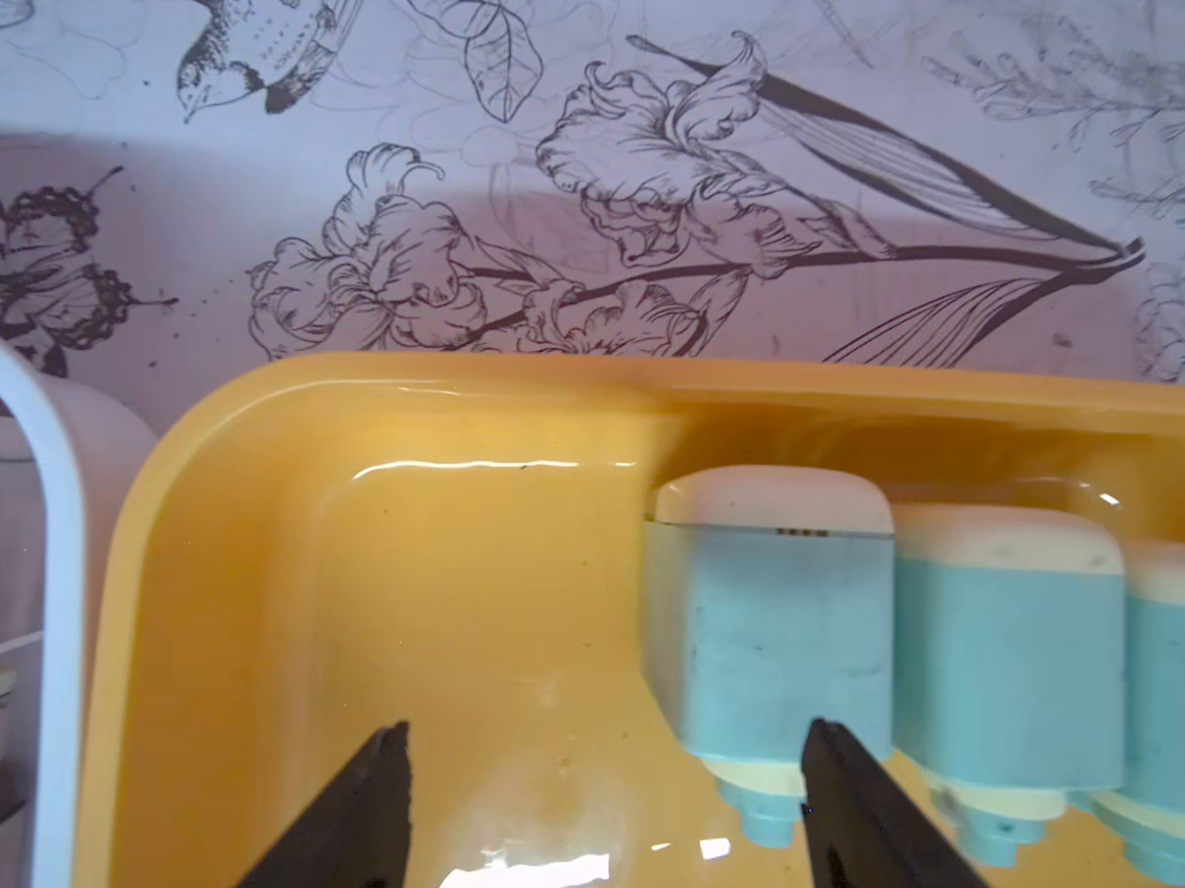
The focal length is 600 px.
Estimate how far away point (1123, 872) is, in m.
0.229
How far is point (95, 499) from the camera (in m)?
0.138
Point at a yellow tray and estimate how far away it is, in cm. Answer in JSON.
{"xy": [379, 539], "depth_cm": 20.9}
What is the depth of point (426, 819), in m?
0.208
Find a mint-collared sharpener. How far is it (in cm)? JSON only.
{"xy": [768, 547], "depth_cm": 14.2}
